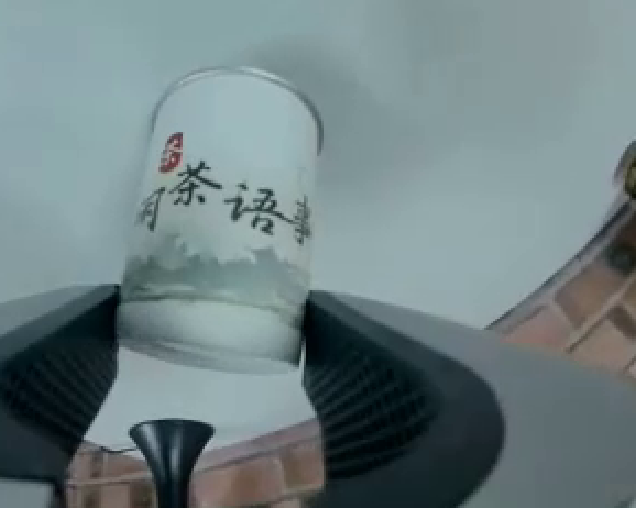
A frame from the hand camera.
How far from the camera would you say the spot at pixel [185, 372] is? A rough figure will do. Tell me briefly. About 28 centimetres from the camera.
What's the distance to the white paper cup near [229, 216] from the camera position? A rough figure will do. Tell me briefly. The depth is 9 centimetres.
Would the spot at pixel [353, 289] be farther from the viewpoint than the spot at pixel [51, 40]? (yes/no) yes
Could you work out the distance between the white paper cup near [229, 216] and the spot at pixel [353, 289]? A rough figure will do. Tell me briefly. I get 18 centimetres.
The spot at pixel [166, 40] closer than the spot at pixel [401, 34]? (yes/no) yes
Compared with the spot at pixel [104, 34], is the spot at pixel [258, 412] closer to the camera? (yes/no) no
